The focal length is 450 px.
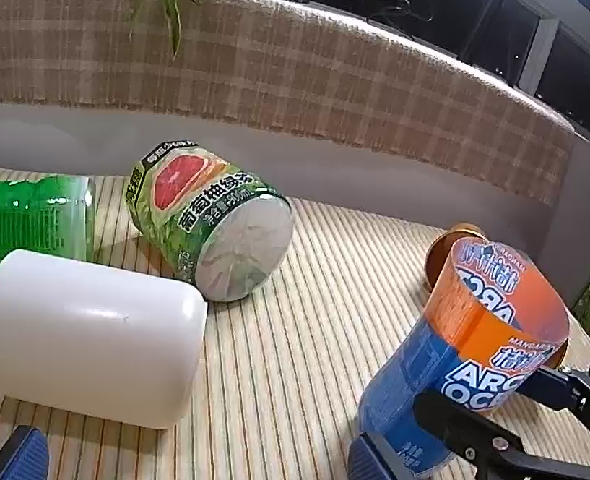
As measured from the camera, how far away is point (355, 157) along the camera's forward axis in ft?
1.657

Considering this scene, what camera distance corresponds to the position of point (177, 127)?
1.421 ft

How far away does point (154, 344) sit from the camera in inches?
6.63

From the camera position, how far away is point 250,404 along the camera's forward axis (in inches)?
9.20

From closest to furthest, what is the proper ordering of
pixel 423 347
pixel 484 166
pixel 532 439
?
1. pixel 423 347
2. pixel 532 439
3. pixel 484 166

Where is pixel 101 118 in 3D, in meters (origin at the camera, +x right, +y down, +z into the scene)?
(-0.183, -0.126, 0.402)

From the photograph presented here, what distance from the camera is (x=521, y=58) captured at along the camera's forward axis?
1.350 metres

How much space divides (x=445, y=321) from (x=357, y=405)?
0.333 feet

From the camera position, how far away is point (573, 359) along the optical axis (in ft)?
1.331

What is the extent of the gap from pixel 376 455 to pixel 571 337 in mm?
463

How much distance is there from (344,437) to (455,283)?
113 millimetres

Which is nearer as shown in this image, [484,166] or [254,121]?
[254,121]

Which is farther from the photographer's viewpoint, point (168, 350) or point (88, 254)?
point (88, 254)

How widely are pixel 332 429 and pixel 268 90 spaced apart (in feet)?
1.066

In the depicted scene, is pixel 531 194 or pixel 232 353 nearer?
pixel 232 353

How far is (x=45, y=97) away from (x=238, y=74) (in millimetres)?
188

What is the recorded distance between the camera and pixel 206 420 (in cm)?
21.4

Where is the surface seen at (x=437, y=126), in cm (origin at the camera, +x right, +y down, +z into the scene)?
(17.4, -13.8, 50.3)

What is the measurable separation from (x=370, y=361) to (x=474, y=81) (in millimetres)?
369

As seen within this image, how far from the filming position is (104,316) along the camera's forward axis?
166 mm

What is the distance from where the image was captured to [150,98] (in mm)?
406

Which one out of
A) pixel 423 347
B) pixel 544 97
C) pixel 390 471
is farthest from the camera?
pixel 544 97

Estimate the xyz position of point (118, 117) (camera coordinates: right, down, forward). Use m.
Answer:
(-0.168, -0.127, 0.407)
